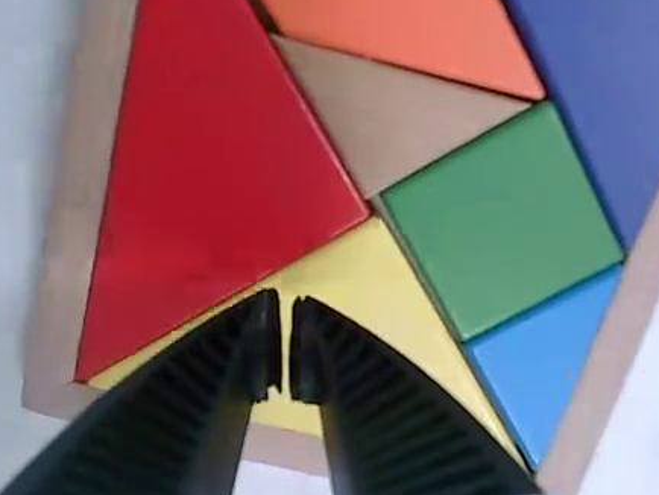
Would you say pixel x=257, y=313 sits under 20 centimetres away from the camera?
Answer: yep
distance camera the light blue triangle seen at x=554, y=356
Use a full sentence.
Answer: Looking through the camera, the light blue triangle seen at x=554, y=356 is about 13.8 centimetres away.
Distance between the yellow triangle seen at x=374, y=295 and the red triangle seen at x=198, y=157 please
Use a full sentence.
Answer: Measured in 3D, the distance from the yellow triangle seen at x=374, y=295 to the red triangle seen at x=198, y=157 is 4.3 centimetres.
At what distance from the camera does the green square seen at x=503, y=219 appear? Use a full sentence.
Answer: Along the camera's viewing axis, the green square seen at x=503, y=219 is 12.9 centimetres out.
